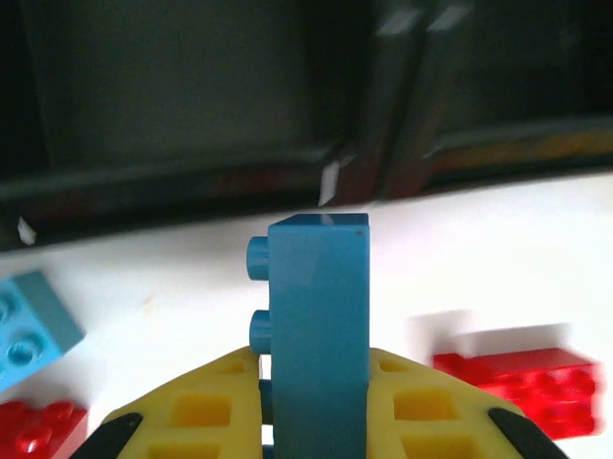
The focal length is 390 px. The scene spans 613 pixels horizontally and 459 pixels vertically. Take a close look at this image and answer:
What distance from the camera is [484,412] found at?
62 millimetres

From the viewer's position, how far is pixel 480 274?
0.172 meters

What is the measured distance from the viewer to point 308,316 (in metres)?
0.073

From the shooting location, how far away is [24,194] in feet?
0.332

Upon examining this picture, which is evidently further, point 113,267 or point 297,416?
point 113,267

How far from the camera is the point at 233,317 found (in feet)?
0.512

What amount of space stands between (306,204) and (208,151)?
49 mm

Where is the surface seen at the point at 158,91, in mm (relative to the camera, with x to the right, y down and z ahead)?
(-56, -52, 145)

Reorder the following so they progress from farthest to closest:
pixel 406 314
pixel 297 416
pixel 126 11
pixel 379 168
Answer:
pixel 406 314 → pixel 126 11 → pixel 379 168 → pixel 297 416

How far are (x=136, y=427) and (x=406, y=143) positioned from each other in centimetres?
9.1

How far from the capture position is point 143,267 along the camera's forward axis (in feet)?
0.491

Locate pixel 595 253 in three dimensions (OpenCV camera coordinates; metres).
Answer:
(0.139, 0.011, 0.182)

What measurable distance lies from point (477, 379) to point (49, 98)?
7.78 inches

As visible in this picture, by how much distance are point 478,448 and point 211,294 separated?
0.381ft

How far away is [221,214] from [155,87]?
2.41 inches

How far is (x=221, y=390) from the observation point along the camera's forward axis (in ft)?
0.236

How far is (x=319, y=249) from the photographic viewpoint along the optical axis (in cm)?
7.1

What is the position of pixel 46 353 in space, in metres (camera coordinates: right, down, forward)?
(-0.087, 0.041, 0.128)

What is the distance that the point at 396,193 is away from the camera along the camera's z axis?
127 millimetres

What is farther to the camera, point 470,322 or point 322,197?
point 470,322

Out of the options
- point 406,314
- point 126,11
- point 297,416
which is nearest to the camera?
point 297,416

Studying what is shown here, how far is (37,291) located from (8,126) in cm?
5.7

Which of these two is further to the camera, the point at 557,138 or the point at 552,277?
the point at 552,277
